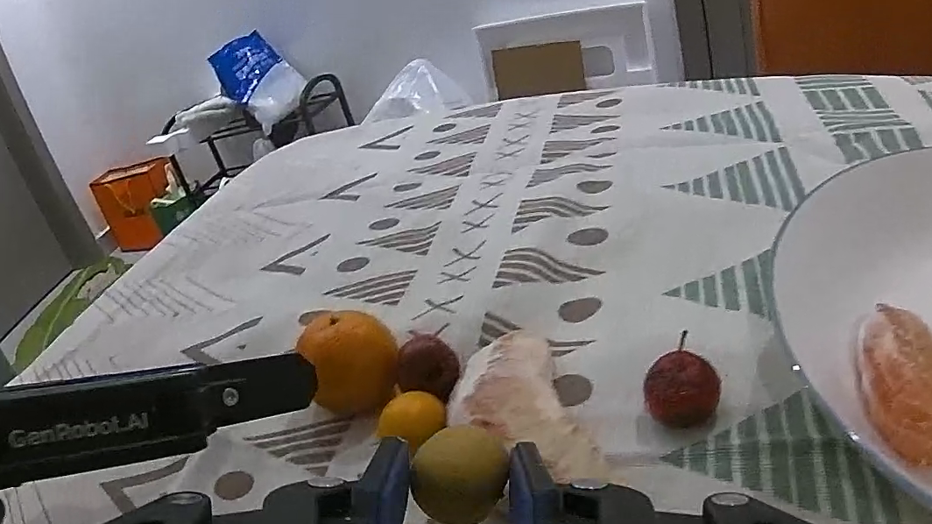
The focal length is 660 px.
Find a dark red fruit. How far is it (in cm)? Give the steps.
Position in the image: (681, 382)
Endpoints: (649, 412), (710, 365)
Size in the image = sqrt((710 - 649)^2 + (412 - 365)^2) = 77 px
Real size: about 2.5 cm
Distance from the camera = focal length * real size / size in the image = 660 * 2.5 / 77 = 21.4 cm
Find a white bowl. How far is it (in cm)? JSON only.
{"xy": [924, 231], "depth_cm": 21.8}
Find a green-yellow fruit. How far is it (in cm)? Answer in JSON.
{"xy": [462, 464], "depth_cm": 12.5}
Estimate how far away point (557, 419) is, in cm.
20.8
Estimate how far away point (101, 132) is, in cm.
232.4
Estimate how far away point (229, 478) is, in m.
0.239
